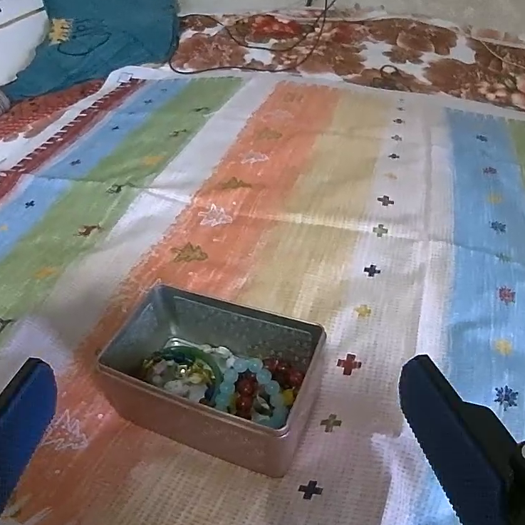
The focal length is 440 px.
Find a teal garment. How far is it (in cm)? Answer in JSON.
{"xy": [111, 13], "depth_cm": 101.1}
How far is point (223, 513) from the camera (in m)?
0.254
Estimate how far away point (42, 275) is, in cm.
45.4
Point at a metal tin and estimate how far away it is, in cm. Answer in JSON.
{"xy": [170, 312], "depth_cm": 35.9}
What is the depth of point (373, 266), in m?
0.425
